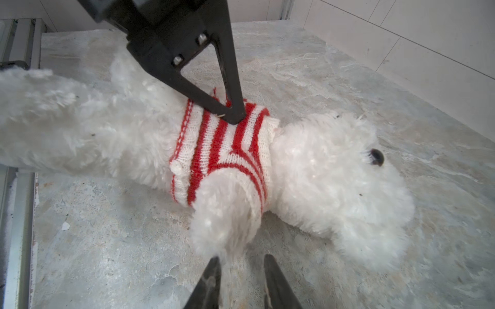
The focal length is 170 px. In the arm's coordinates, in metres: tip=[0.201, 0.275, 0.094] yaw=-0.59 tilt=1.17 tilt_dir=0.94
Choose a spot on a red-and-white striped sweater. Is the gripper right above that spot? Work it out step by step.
Red-and-white striped sweater: at (222, 144)
Spot straight below the gripper: (226, 288)
Offset right in the picture ≈ -0.012 m
Offset up in the picture ≈ 0.080 m
Picture right, in the arm's axes = (cos(yaw), sin(yaw)) = (cos(-0.59), sin(-0.59)) = (0.831, -0.556)
Picture up, in the arm's axes = (-sin(yaw), cos(yaw)) = (0.556, 0.831)
Move = offset right × picture right + offset up × picture up = -0.012 × (0.831, -0.556) + 0.080 × (0.556, 0.831) = (0.035, 0.073) m
Target = tip + move = (0.201, 0.275) + (0.035, 0.073) = (0.236, 0.348) m
Distance to move = √(0.035² + 0.073²) = 0.081 m
Lined up (within 0.02 m)? 0.081 ≥ 0.02, so no
